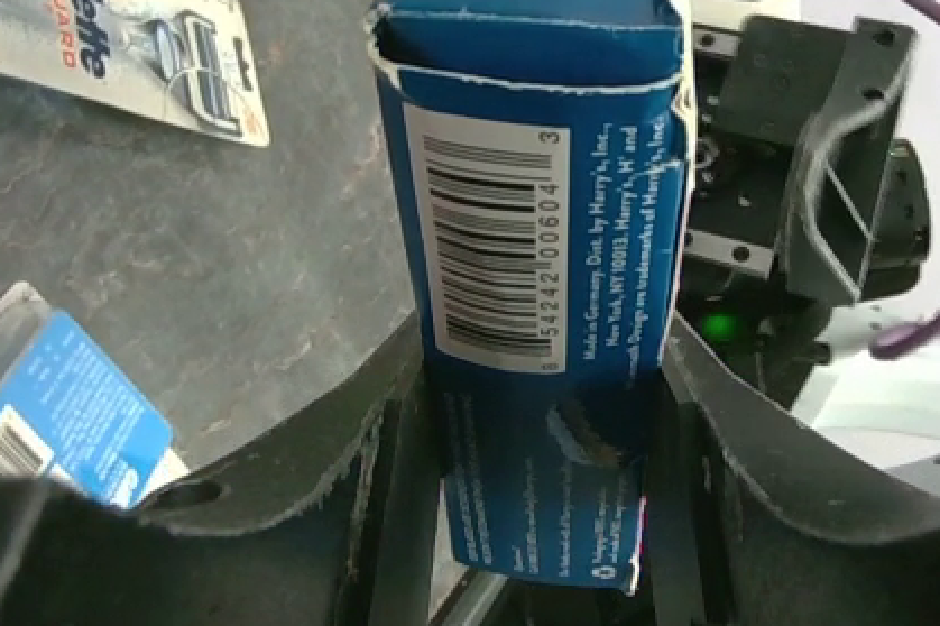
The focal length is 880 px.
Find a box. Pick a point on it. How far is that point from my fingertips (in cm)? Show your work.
Where the fingertips would meet: at (543, 326), depth ≈ 14.9 cm
Box: at (528, 21), depth ≈ 8.2 cm
Forward = object depth - fingertip depth = 8.2 - 14.9 = -6.7 cm
Right of the fingertips ≈ -0.1 cm
Down from the fingertips ≈ -3.7 cm
Straight-line distance = sqrt(forward^2 + right^2 + down^2) = sqrt((-6.7)^2 + (-0.1)^2 + (-3.7)^2) = 7.7 cm
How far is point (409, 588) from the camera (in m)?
0.105
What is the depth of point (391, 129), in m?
0.092
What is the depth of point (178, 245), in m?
0.450
